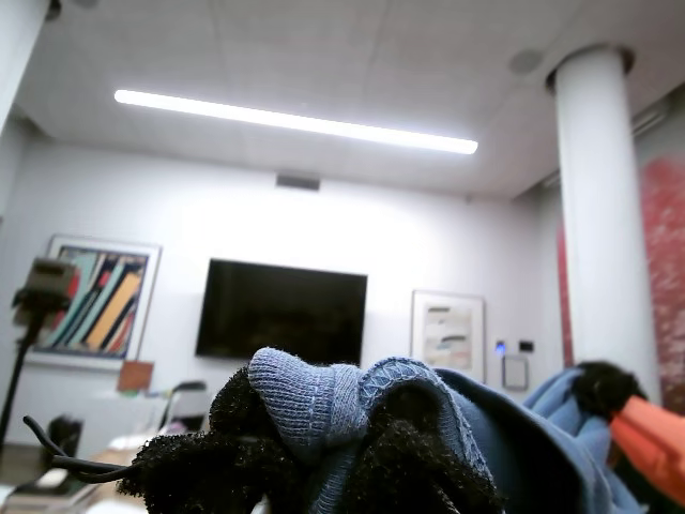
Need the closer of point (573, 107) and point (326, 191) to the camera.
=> Point (573, 107) is closer to the camera.
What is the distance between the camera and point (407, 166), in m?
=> Point (407, 166) sits about 3.07 m away.
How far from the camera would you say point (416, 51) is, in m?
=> About 1.97 m from the camera.
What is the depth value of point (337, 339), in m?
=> It's 3.14 m away.
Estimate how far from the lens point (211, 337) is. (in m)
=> 3.18 m, roughly.
